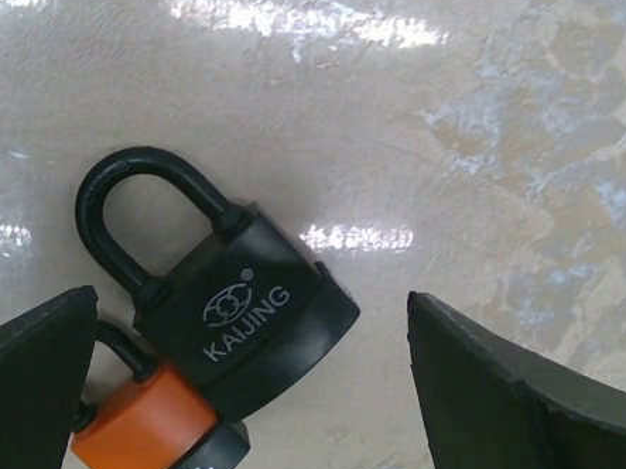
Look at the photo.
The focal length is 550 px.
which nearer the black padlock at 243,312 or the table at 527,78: The black padlock
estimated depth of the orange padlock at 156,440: 17.5 centimeters
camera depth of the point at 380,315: 21.0 centimeters
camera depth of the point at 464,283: 21.6 centimeters
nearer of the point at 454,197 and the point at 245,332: The point at 245,332
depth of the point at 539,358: 10.1 centimeters
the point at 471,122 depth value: 19.6 centimeters
